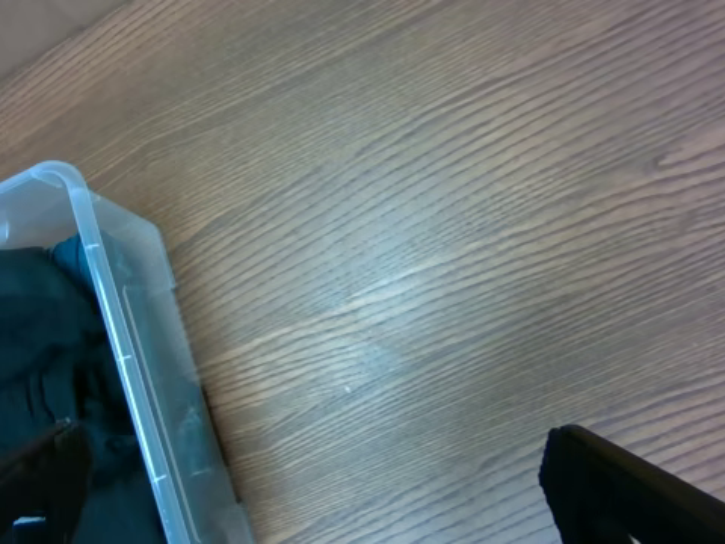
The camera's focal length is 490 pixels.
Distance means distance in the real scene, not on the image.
Point <301, 121> lies at a distance from point <419, 191> of about 5.0 inches.
The estimated depth of point <301, 121> from the camera is 17.7 inches.
The distance between the camera and point <432, 262> comes out to 16.7 inches.
Point <488, 250> sits 16.5 inches from the camera.
The camera sees point <166, 219> at a depth of 18.1 inches.
